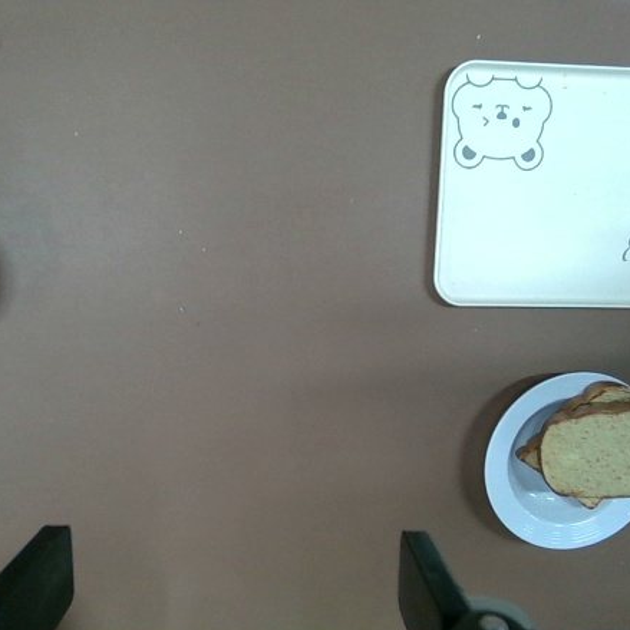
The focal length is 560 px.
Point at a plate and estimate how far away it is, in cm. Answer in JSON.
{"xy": [581, 190], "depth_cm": 63.7}
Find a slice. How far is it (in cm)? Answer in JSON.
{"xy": [610, 451], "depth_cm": 61.1}
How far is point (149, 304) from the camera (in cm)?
62.3
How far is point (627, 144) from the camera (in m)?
0.63
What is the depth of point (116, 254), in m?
0.61
